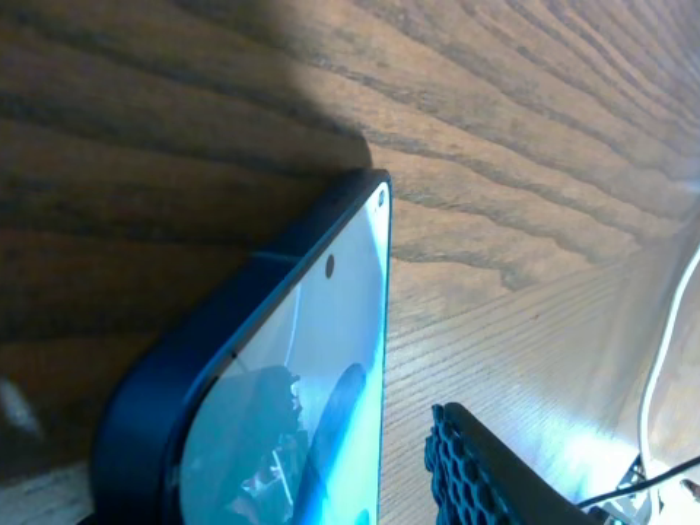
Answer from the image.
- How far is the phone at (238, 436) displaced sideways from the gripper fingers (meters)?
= left by 0.013
